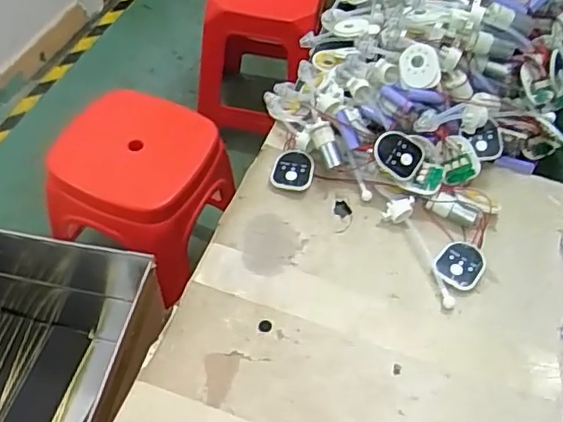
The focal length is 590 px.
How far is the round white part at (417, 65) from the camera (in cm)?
73.4
